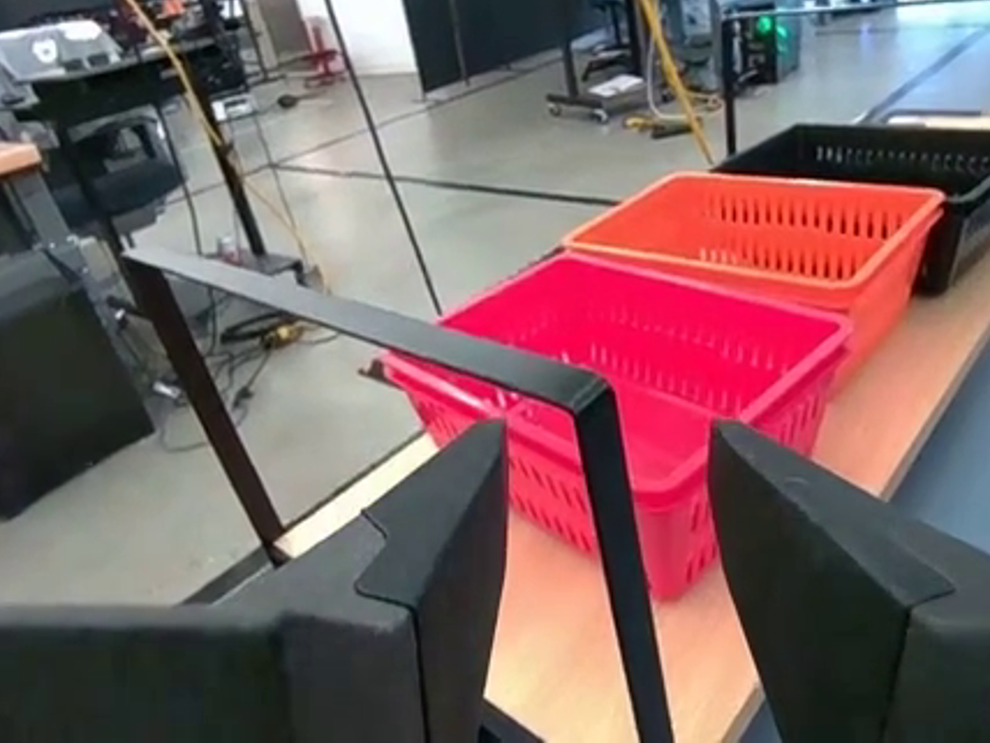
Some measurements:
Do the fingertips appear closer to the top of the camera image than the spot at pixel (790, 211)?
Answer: No
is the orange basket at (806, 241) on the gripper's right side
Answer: Yes
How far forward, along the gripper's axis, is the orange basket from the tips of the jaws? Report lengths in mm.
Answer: 325 millimeters
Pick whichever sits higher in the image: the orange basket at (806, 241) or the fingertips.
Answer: The orange basket at (806, 241)
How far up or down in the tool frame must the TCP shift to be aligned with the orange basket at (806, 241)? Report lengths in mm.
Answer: 42 millimeters down
